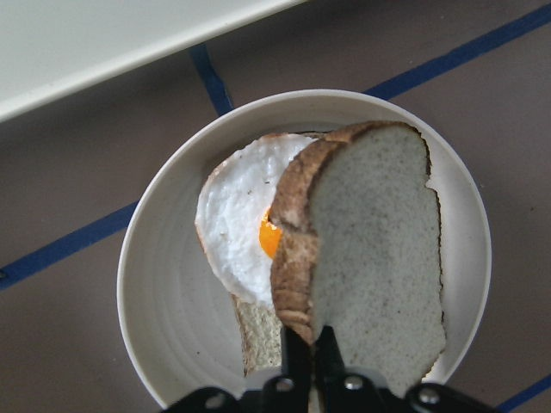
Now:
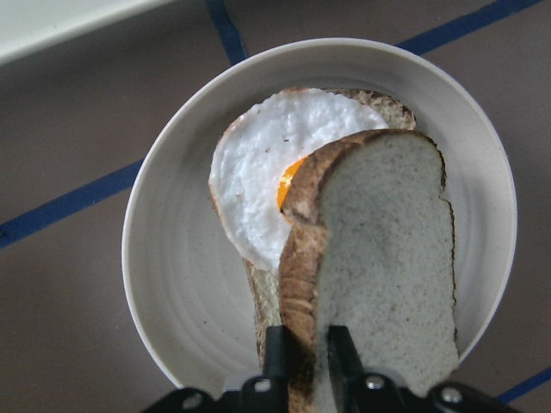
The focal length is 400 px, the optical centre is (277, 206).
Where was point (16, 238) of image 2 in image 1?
[19, 279]
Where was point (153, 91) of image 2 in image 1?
[145, 139]
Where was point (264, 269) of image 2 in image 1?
[249, 302]
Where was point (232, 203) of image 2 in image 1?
[217, 241]
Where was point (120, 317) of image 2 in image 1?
[118, 350]
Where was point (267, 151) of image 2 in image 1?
[249, 192]
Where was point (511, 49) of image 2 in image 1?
[480, 87]
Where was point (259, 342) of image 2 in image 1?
[246, 369]
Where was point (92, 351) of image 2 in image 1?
[91, 383]
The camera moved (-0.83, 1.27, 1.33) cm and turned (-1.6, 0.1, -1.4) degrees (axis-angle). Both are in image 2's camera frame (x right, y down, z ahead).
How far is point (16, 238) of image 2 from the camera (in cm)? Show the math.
In image 1: (19, 279)
Lens distortion: small
Corrected for the turn = (19, 279) rotated by (1.6, -0.1, 1.4) degrees = (18, 261)
Parallax in y = 261 - 238 = 23 px
Pixels from centre = 261 - 206 = 55 px
Depth = (focal length * move down - pixels from centre * move ahead) / parallax = (400 * 1.27 - 55 * 1.33) / 23 = (508 - 73.15) / 23 = 434.85 / 23 = 18.9 cm
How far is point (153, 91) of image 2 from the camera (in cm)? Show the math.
In image 1: (145, 139)
Lens distortion: small
Corrected for the turn = (145, 139) rotated by (1.6, -0.1, 1.4) degrees = (145, 124)
Parallax in y = 124 - 91 = 33 px
Pixels from centre = 124 - 206 = -82 px
Depth = (focal length * move down - pixels from centre * move ahead) / parallax = (400 * 1.27 - (-82) * 1.33) / 33 = (508 - (-109.06)) / 33 = 617.06 / 33 = 18.7 cm
